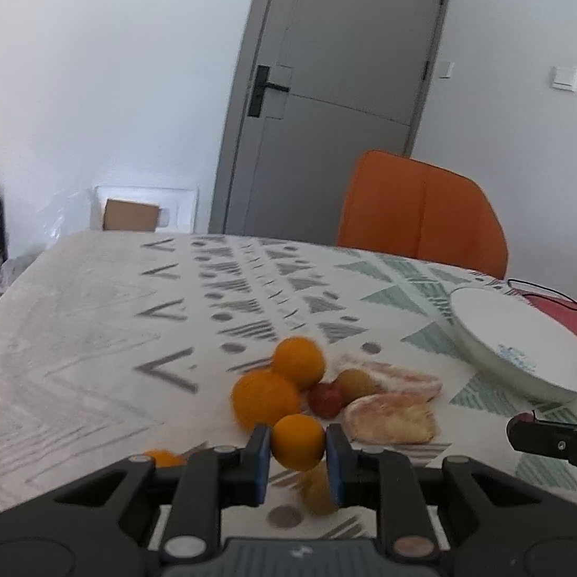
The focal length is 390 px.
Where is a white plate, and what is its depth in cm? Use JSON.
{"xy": [515, 341], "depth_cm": 41.4}
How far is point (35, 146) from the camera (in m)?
1.21
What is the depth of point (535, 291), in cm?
70.0
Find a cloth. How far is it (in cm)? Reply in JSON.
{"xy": [116, 351], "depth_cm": 26.2}
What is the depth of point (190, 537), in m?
0.06
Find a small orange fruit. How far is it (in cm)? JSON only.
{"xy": [265, 396], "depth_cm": 21.8}
